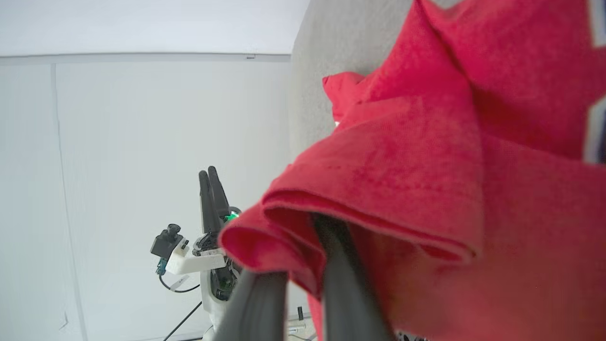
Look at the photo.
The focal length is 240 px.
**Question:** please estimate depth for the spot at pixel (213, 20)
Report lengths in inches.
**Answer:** About 31 in.

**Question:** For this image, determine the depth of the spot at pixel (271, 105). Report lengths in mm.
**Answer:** About 1080 mm.

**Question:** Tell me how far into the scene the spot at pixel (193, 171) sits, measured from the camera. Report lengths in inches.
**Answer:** About 39 in.

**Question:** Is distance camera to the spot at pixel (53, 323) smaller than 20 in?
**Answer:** No.

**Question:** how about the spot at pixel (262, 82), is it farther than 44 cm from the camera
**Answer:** Yes.

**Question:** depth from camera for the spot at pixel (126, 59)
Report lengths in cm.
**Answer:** About 95 cm.

